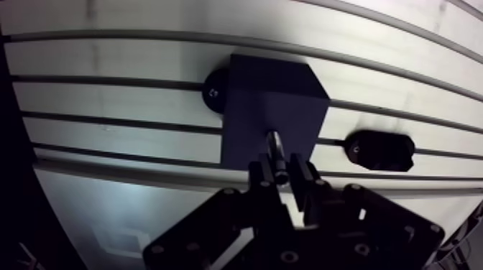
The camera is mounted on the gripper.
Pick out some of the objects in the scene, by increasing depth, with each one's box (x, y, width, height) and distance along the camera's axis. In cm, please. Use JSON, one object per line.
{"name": "dark blue box", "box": [221, 55, 109, 115], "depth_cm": 18.9}
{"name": "black plastic part", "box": [202, 68, 27, 46], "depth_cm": 24.9}
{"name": "black plastic part", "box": [343, 130, 72, 42], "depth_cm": 28.6}

